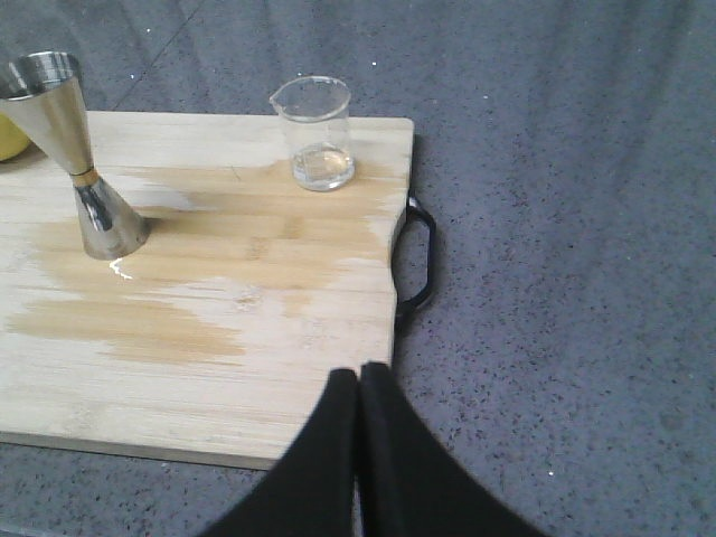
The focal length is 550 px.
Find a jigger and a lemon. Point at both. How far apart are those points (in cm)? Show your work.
Jigger: at (40, 90), depth ~ 28.6 cm
Lemon: at (13, 140), depth ~ 40.9 cm
Offset across the image ~ 9.1 cm
Depth offset = 40.9 - 28.6 = 12.3 cm
Total distance = sqrt(offset across the image**2 + depth offset**2) = sqrt(9.1**2 + 12.3**2) = 15.3 cm
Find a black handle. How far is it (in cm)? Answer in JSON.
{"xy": [416, 212], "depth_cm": 36.7}
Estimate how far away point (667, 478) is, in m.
0.246
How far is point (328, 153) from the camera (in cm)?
35.4
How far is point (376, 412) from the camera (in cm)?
9.3
